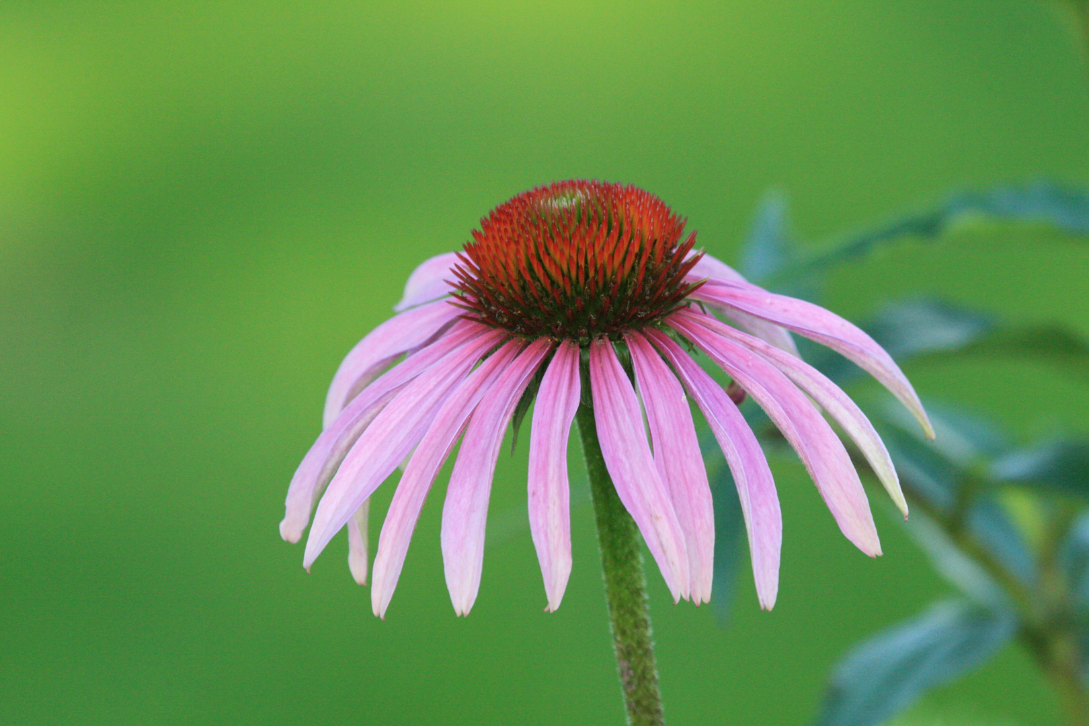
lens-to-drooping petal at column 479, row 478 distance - 7.4 inches
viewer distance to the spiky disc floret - 8.2 inches
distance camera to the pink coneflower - 8.0 inches
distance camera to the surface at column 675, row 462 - 7.4 inches
